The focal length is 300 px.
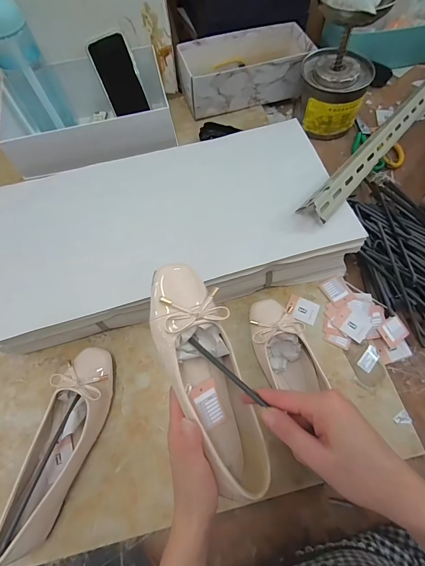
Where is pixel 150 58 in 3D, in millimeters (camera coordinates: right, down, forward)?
(-123, -448, 604)

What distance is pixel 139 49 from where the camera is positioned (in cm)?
58.5

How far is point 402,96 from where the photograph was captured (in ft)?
2.306

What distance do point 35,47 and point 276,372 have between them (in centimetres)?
67.7

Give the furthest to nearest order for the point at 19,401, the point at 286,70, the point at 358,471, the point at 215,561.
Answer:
1. the point at 286,70
2. the point at 19,401
3. the point at 215,561
4. the point at 358,471

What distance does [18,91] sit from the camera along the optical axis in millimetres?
560

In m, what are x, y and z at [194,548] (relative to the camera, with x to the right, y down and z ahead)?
(-0.016, 0.242, 0.277)

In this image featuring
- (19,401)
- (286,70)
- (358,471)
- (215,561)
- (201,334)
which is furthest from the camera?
(286,70)

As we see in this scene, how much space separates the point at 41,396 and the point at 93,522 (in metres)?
0.184

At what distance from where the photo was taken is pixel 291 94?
0.672 m

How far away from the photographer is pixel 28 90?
1.868ft

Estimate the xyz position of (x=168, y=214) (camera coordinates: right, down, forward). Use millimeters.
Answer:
(-74, -117, 515)

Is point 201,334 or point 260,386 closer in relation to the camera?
point 201,334

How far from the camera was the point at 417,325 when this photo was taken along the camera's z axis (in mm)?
468

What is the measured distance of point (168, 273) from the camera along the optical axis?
0.331m

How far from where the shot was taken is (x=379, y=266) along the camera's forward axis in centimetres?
49.0

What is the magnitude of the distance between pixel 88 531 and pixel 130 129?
0.695 m

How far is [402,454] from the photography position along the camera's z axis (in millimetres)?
400

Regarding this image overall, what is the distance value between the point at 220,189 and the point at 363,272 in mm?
281

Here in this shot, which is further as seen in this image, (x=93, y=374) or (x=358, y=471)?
(x=93, y=374)

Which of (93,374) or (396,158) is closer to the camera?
(93,374)

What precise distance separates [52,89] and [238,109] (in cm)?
37.7

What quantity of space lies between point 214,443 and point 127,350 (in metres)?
0.215
